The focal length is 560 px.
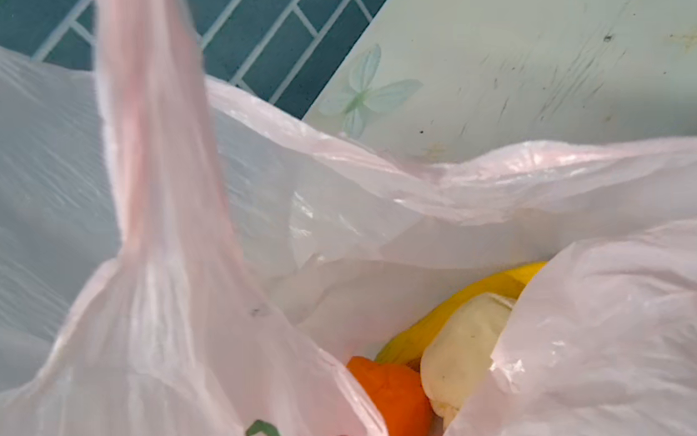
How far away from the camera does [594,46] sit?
1.353 feet

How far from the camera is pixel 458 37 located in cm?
51.9

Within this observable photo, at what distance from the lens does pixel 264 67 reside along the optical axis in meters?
0.628

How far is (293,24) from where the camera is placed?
0.635m

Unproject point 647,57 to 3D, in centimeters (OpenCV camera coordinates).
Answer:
(21.1, -10.5, 37.6)

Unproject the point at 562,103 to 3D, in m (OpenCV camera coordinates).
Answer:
(0.159, -0.077, 0.403)

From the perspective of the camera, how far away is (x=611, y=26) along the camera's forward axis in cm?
41.3

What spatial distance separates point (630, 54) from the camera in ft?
1.269

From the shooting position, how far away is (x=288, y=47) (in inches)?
25.11

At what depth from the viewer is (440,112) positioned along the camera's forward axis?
0.479 m

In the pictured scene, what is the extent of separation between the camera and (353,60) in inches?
23.59
